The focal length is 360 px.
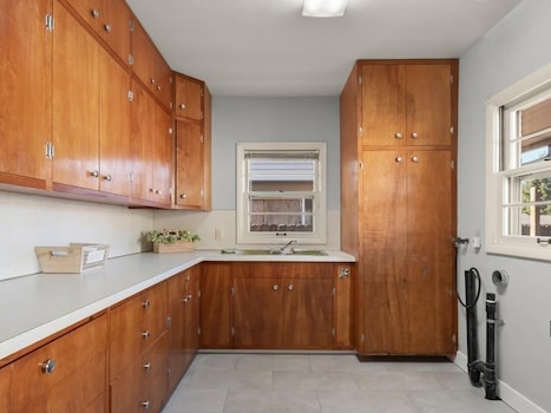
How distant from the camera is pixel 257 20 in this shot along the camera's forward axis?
2496 mm

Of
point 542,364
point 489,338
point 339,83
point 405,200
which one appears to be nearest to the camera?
point 542,364

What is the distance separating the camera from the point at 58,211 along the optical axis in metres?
2.19

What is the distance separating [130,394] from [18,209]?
1078mm

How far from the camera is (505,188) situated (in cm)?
249

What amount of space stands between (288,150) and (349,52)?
4.17 feet

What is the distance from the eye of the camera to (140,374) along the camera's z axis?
1851mm

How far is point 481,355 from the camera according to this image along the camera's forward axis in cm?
261

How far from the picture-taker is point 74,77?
177 centimetres

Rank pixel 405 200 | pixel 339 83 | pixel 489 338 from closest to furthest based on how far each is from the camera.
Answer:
pixel 489 338
pixel 405 200
pixel 339 83

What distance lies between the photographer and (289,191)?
13.0 ft

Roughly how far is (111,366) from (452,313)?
105 inches

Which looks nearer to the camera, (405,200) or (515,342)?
(515,342)

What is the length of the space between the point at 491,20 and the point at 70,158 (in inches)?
109

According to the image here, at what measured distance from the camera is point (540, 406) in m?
2.06

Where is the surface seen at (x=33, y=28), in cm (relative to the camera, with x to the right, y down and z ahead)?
(-96, -71, 147)

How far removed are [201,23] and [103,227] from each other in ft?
5.43

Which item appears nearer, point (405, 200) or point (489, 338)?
point (489, 338)

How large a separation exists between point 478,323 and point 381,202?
118 centimetres

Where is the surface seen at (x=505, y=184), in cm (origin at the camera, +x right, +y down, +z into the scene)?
(162, -15, 249)

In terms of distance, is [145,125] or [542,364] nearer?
[542,364]

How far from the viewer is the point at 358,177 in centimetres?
307

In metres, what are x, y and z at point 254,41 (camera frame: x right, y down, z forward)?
(-0.16, -1.26, 2.79)
